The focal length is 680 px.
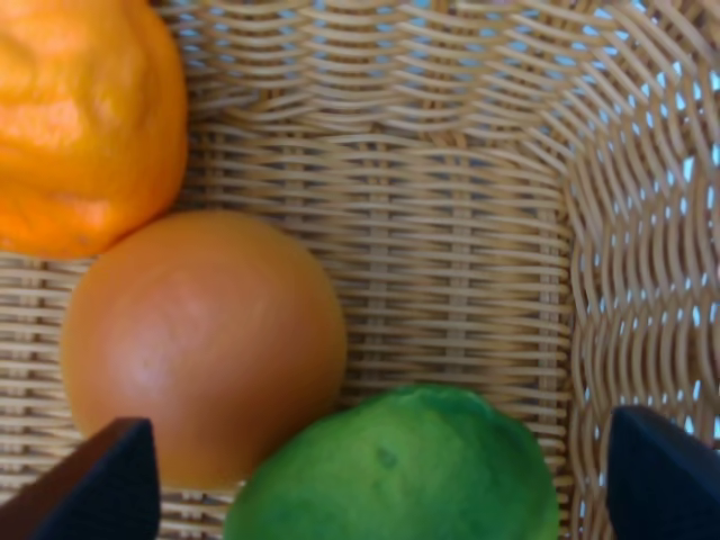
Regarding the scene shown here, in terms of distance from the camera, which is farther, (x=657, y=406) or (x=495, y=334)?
(x=495, y=334)

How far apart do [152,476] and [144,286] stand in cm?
4.9

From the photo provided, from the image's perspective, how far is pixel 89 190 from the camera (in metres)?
0.149

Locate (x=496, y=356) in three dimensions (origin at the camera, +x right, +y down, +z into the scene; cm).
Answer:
(4.1, 2.4, 20.3)

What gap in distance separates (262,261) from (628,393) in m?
0.102

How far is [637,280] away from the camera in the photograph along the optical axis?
0.592 feet

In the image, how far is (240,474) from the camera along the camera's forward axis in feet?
0.500

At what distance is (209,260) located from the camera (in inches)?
6.04

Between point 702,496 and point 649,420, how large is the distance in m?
0.020

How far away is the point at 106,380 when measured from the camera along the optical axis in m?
0.149

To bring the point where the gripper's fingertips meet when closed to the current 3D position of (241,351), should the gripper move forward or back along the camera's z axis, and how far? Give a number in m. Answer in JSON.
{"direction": "forward", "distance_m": 0.028}

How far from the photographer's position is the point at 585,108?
19.1 cm

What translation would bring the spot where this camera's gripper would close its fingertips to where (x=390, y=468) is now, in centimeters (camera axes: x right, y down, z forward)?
(0.2, 0.8, 1.5)

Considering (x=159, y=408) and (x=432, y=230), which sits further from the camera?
(x=432, y=230)

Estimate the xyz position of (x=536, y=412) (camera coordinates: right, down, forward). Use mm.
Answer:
(52, 41, 201)

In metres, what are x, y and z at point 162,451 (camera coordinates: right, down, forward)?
(-0.043, 0.039, 0.149)

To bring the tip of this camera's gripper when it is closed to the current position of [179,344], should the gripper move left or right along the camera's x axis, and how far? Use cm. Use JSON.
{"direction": "left", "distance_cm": 4.3}

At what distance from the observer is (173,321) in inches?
5.85

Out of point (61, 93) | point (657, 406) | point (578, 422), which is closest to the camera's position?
point (61, 93)

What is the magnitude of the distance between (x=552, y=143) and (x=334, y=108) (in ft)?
0.218

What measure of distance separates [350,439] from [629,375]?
85 millimetres

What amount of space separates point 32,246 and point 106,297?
2.6 centimetres

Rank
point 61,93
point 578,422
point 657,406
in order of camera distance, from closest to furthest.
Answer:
point 61,93
point 657,406
point 578,422

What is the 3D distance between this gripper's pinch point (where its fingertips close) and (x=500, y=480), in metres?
0.035

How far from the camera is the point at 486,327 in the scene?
20.4 cm

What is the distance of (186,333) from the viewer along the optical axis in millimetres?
148
